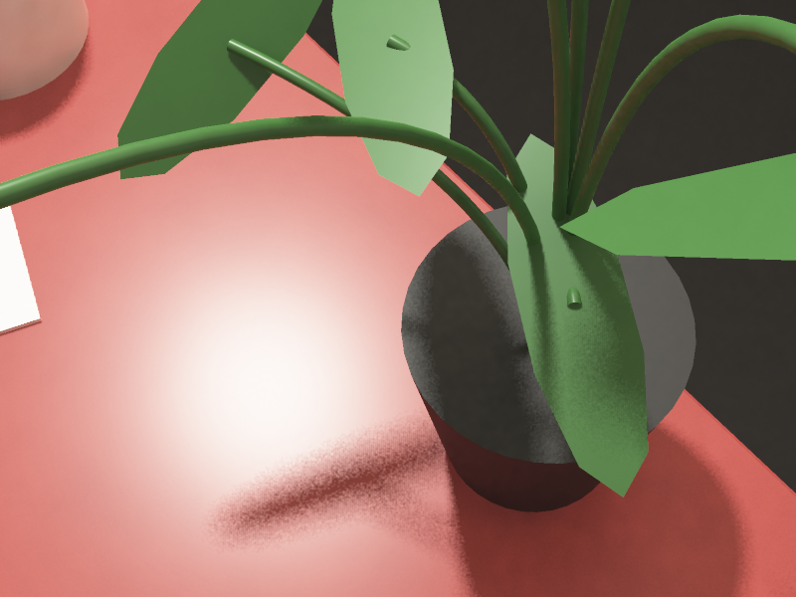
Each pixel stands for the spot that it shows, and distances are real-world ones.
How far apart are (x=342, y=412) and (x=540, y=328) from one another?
0.537 feet

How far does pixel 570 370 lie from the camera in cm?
34.0

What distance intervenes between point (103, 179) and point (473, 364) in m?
0.22

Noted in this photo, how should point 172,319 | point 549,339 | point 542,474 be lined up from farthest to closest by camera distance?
point 172,319, point 542,474, point 549,339

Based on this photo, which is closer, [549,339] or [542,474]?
[549,339]

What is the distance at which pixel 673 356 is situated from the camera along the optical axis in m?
0.41

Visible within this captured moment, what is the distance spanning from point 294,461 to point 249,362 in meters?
0.04

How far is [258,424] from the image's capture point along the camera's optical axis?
1.611 ft

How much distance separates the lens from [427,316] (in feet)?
1.36

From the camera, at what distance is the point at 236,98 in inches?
15.04

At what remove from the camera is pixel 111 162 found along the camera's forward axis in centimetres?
21.4

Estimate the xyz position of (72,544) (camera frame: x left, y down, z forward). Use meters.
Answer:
(0.119, 0.090, 0.470)

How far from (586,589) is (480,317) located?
0.373 feet

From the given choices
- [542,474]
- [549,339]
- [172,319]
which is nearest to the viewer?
[549,339]

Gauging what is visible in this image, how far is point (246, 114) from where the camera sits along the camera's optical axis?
1.841ft

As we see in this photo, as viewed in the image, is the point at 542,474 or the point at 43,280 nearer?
the point at 542,474

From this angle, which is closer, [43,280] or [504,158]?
[504,158]

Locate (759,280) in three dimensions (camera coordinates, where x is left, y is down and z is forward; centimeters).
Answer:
(-42.8, -2.2, 152.4)

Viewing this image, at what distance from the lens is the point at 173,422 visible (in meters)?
0.49

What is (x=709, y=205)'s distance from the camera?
18.6 centimetres

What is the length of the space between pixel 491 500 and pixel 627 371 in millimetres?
147

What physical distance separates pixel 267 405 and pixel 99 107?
16.4cm

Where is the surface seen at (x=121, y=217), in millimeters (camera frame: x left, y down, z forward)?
(115, -34, 537)
